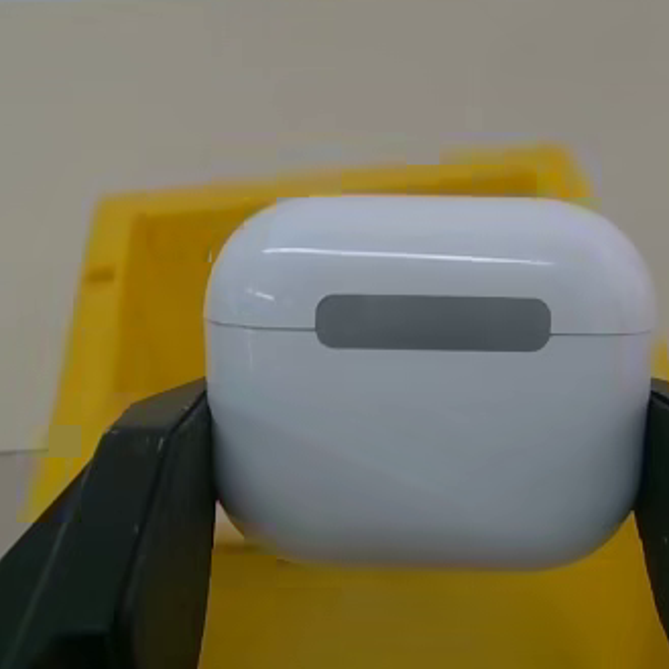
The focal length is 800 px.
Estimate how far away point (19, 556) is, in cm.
6.5
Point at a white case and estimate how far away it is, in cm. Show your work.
Location: (428, 381)
Edges: (208, 376), (649, 387)
Size in pixels = sqrt((649 - 208)^2 + (387 - 376)^2) = 441 px
Actual size ≈ 4.8 cm
Depth = focal length * actual size / size in pixels = 800 * 4.8 / 441 = 8.7 cm
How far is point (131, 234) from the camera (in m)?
0.177
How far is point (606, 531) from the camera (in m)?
0.088
